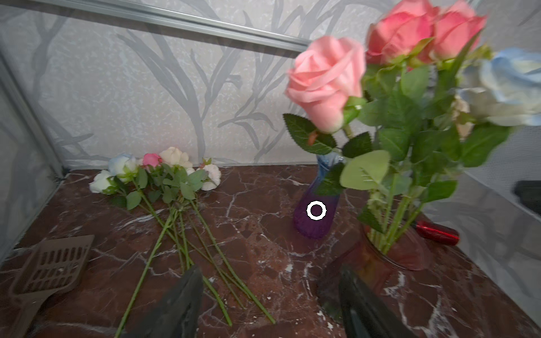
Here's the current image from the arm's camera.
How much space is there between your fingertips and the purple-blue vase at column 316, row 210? 15.3in in a straight line.
